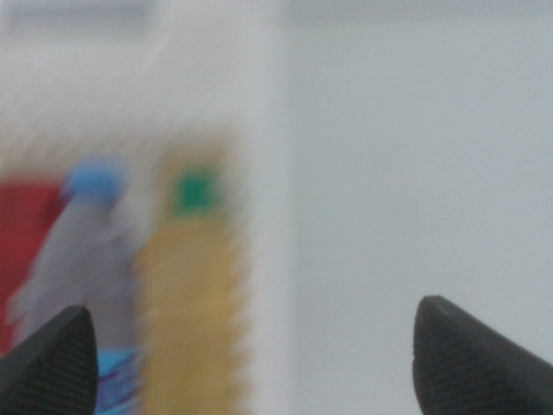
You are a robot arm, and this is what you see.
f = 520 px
Before grasping the red can at [12, 259], does the gripper need to go left? Answer: Yes.
Would a 12 cm advance of the TCP along its approach vector fall short of the red can at [12, 259]? Answer: Yes.
